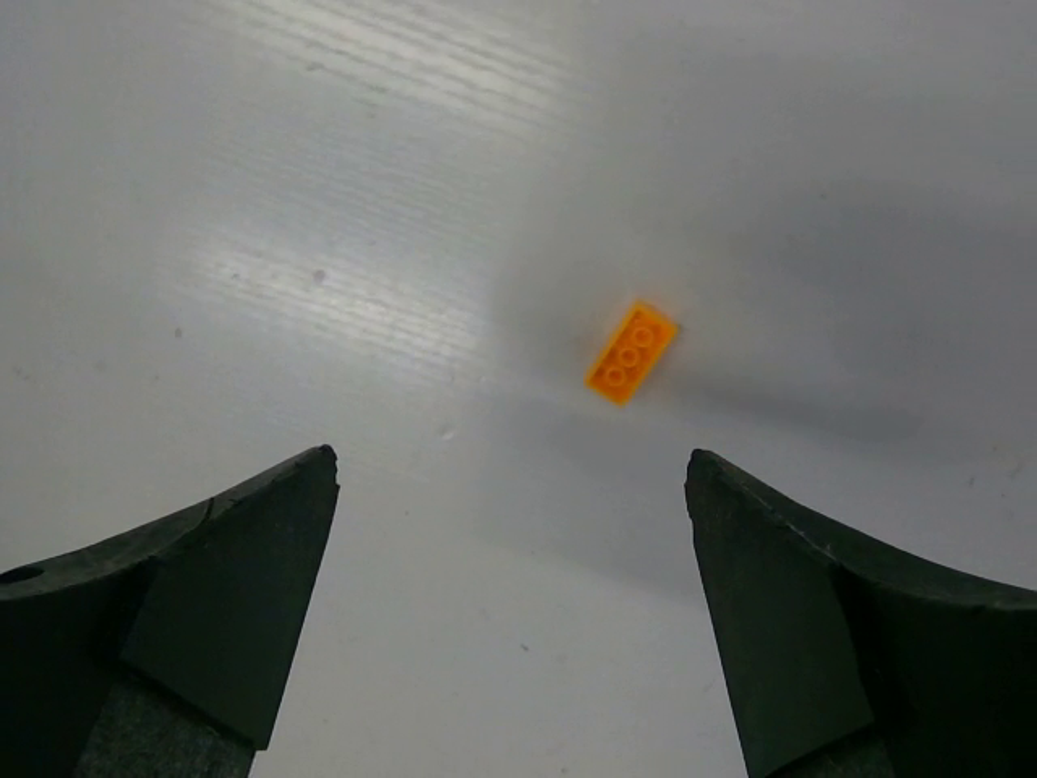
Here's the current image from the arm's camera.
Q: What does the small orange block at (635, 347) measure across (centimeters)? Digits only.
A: 1.7
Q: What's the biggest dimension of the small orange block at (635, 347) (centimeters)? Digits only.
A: 3.2
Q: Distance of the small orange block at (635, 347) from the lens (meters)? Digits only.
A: 0.206
